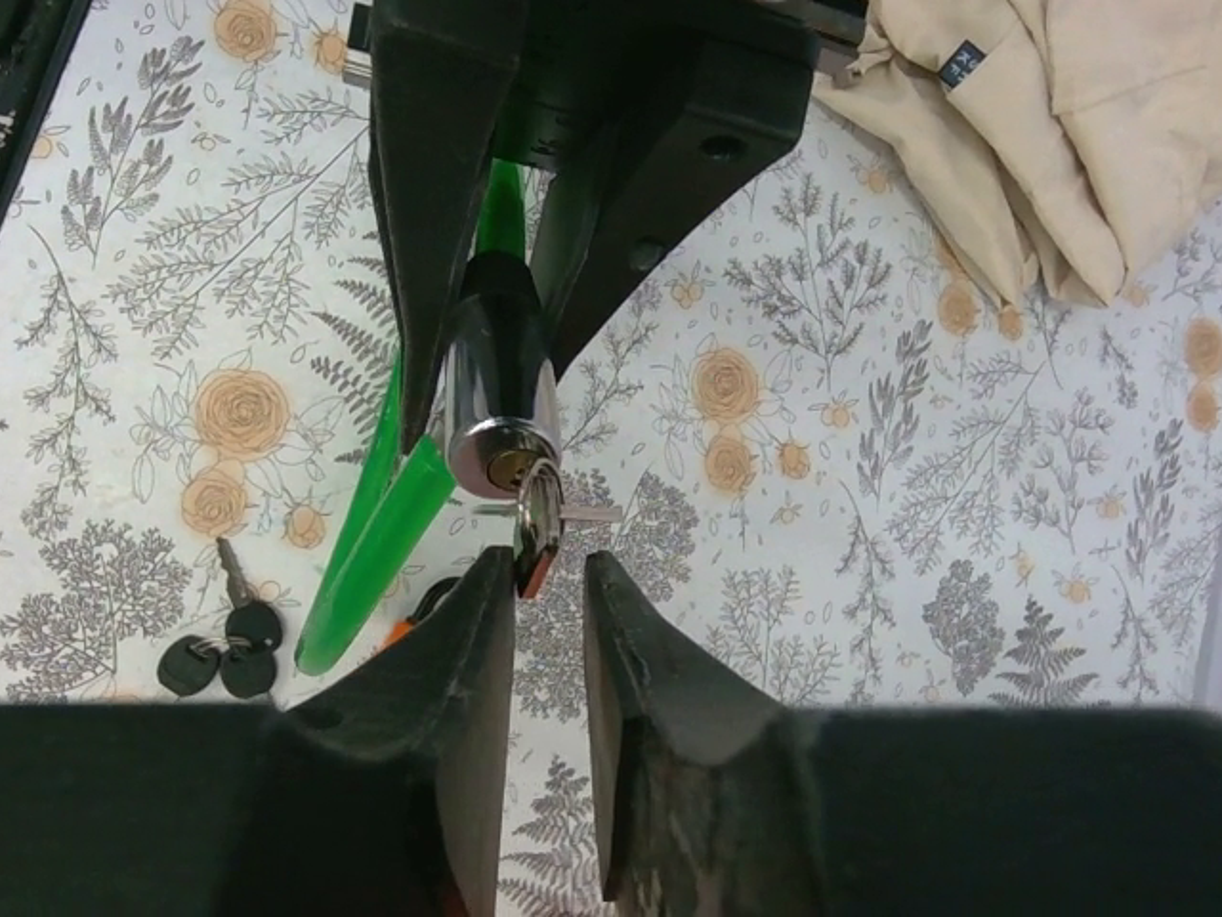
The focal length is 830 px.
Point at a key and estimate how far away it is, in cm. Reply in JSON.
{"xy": [189, 663], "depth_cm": 34.6}
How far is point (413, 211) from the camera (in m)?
0.155
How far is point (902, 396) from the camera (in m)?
0.464
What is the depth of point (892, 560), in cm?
45.7
